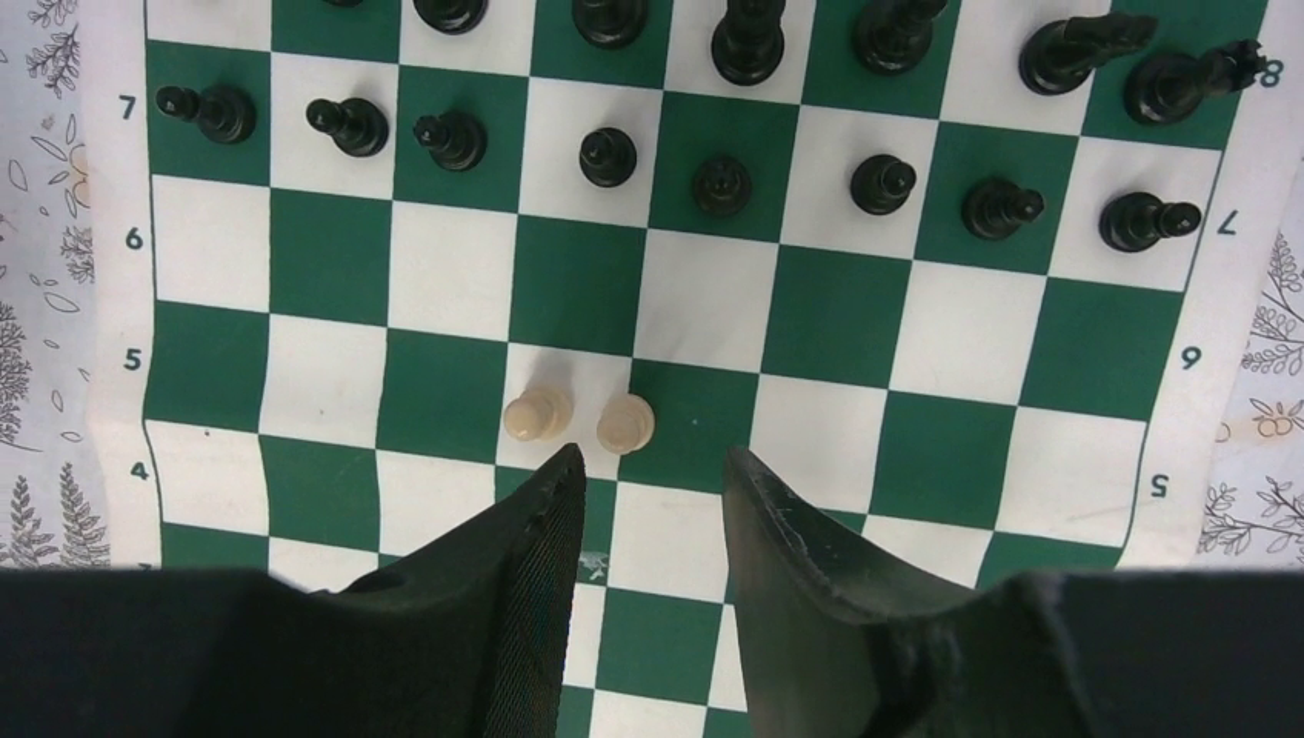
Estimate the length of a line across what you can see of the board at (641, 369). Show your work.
True span ≈ 33.7 cm
Edges: (97, 369), (1234, 369)
Apparent span = 1234 - 97 = 1137 px
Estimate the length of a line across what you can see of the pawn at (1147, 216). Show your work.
True span ≈ 1.4 cm
Edges: (1139, 192), (1157, 242)
Apparent span = √((1157 - 1139)² + (242 - 192)²) = 53 px
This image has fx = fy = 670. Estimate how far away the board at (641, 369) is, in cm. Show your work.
Distance = focal length × true span / apparent span = 670 × 33.7 / 1137 = 19.9 cm
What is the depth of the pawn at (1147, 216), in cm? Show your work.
Distance = focal length × true span / apparent span = 670 × 1.4 / 53 = 17.7 cm
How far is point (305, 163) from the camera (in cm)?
19.0
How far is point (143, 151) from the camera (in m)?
0.19
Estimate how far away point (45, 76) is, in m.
0.19
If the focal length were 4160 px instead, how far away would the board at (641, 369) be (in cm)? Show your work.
Distance = focal length × true span / apparent span = 4160 × 33.7 / 1137 = 123.3 cm
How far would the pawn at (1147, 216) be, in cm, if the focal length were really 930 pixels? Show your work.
Distance = focal length × true span / apparent span = 930 × 1.4 / 53 = 24.6 cm
